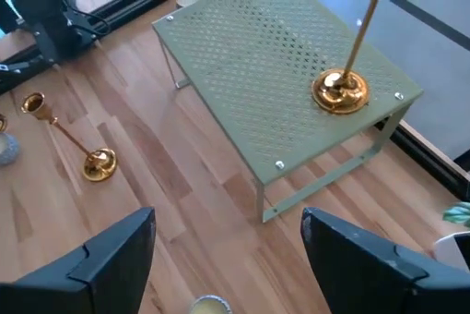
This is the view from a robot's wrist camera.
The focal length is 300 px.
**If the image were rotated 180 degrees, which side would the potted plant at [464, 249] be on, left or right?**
left

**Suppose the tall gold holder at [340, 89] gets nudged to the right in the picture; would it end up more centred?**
no

